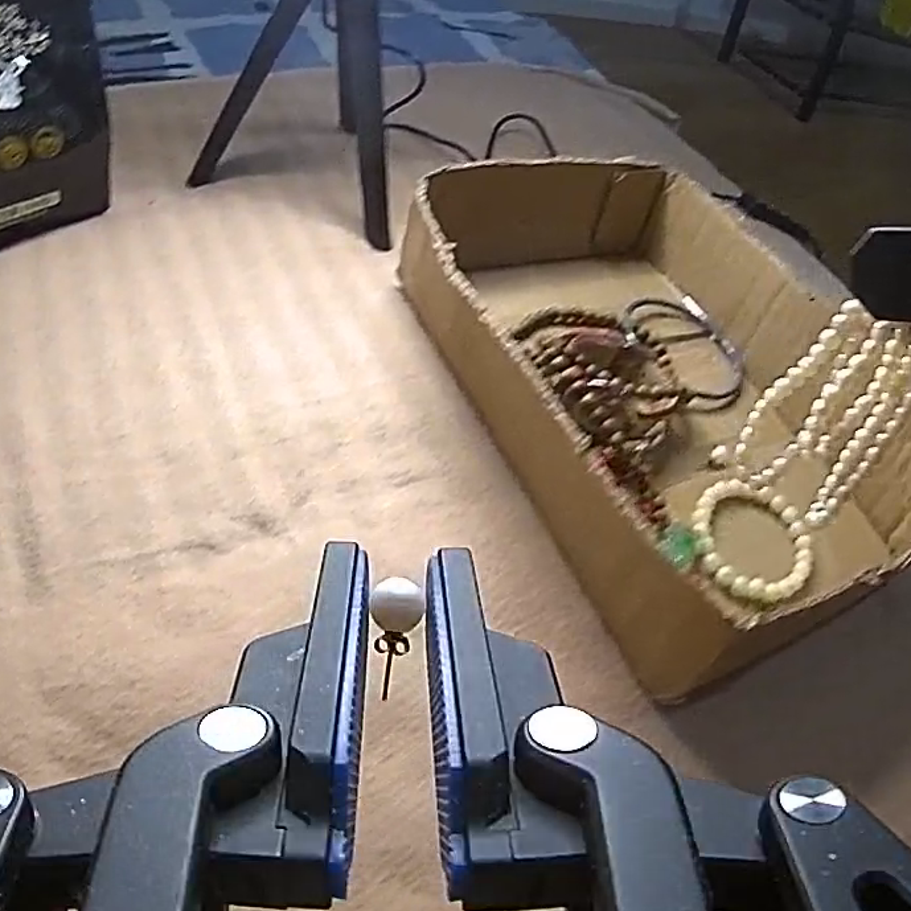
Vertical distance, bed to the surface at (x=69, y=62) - 9 cm.
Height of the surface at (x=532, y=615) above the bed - 0 cm.
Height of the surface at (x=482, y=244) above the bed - 2 cm.
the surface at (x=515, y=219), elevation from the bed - 4 cm.
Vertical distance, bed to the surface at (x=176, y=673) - 0 cm.
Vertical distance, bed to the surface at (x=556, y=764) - 18 cm.
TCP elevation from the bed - 14 cm.
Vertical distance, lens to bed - 25 cm.
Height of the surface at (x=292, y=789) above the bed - 17 cm.
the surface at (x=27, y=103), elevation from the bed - 7 cm.
